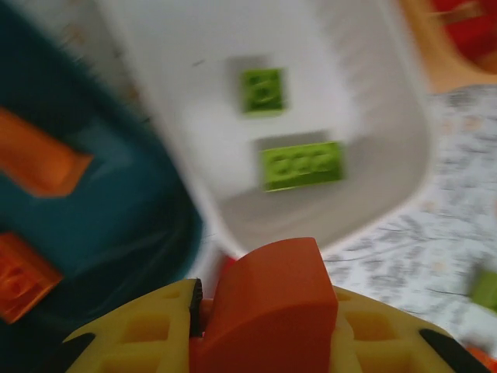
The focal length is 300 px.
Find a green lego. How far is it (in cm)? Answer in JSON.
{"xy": [311, 163], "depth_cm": 23.3}
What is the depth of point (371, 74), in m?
0.226
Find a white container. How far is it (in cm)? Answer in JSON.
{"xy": [356, 95], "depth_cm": 24.6}
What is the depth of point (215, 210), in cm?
17.0
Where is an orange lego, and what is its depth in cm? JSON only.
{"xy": [45, 167], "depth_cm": 19.1}
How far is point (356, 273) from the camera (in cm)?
25.6
